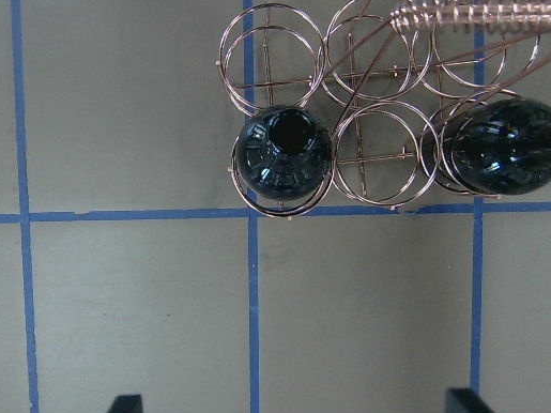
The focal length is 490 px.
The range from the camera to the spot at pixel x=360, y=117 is 0.52 m.
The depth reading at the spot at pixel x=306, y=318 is 0.53 m.
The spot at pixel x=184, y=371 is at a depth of 0.54 m.
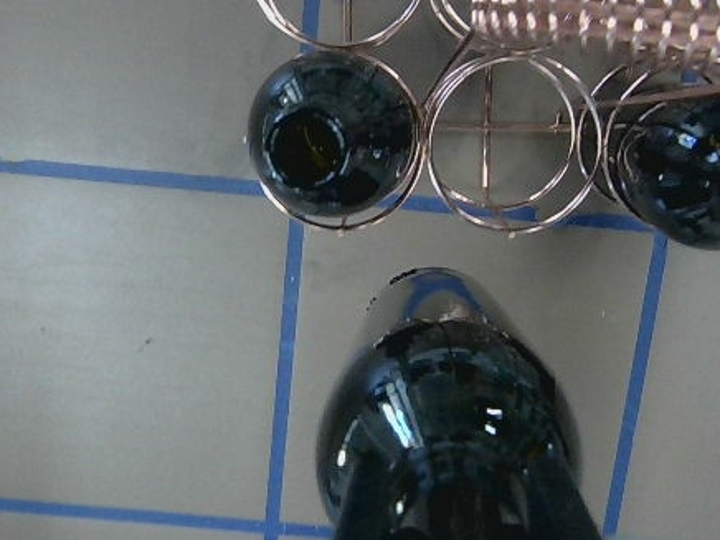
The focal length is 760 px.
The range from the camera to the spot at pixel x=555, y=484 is 0.14 m.
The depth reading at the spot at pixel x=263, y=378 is 0.53 m.
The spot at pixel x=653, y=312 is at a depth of 0.50 m.
